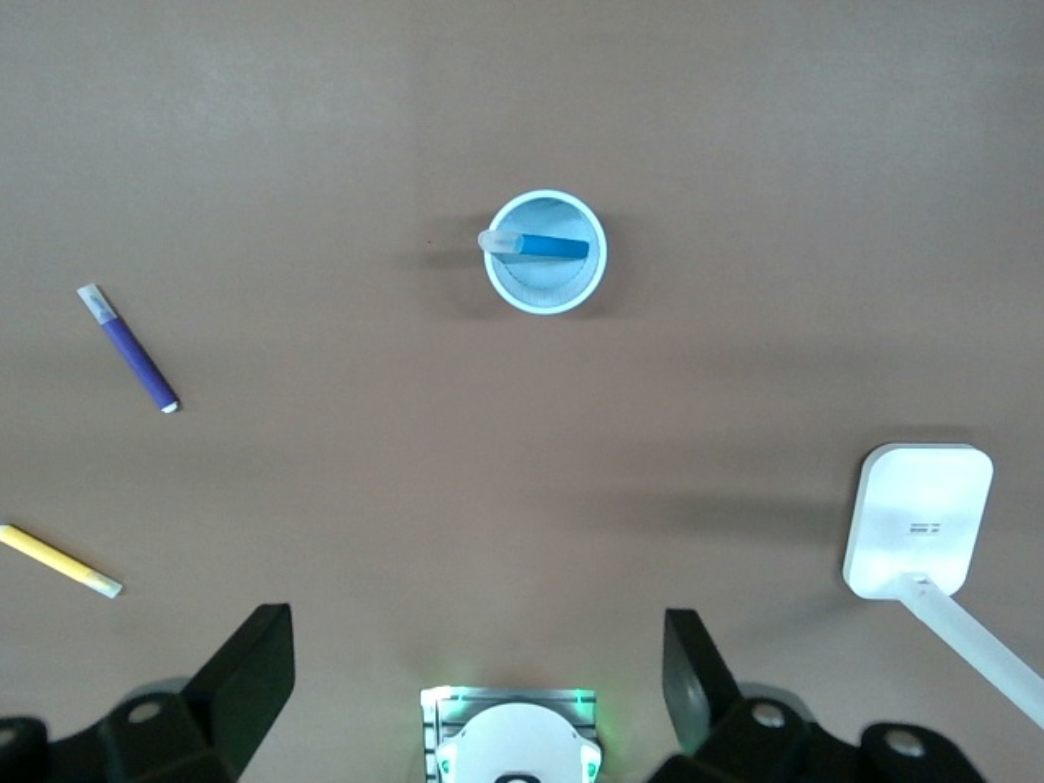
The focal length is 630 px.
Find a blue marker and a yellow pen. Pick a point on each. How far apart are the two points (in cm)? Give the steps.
Blue marker: pixel (118, 330), depth ≈ 57.7 cm
Yellow pen: pixel (12, 537), depth ≈ 64.4 cm
Gap across the image ≈ 25.7 cm
Depth gap = 64.4 - 57.7 = 6.7 cm
Straight-line distance = √(gap across the image² + depth gap²) = √(25.7² + 6.7²) = 26.6 cm
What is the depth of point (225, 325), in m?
0.582
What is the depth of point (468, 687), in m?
0.706
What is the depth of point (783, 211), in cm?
54.5
